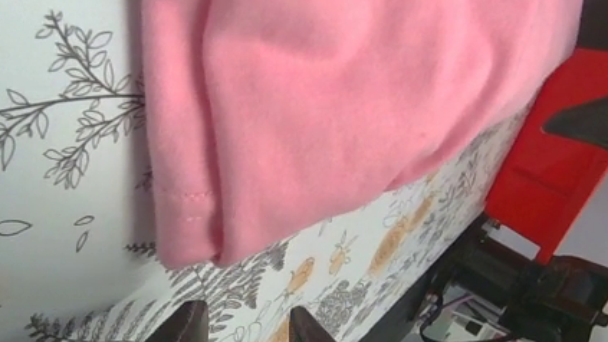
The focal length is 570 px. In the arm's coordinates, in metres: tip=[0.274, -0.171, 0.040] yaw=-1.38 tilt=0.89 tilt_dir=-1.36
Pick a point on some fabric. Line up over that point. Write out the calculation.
Fabric: at (335, 40)
Going straight down, the gripper lands at: (170, 264)
Gap right in the picture: about 0.035 m
Gap up in the picture: about 0.062 m
Picture right, in the arm's axes = (cos(yaw), sin(yaw)) = (cos(-1.38), sin(-1.38)) = (0.190, -0.982)
Picture up, in the arm's axes = (-sin(yaw), cos(yaw)) = (0.982, 0.190)
Move = gap right * picture right + gap up * picture up = 0.035 * (0.190, -0.982) + 0.062 * (0.982, 0.190) = (0.068, -0.023) m
New position = tip + move = (0.274, -0.171) + (0.068, -0.023) = (0.342, -0.194) m
Distance to move = sqrt(0.068^2 + (-0.023)^2) = 0.072 m
Already lined up (within 0.02 m)? 0.072 >= 0.02, so no
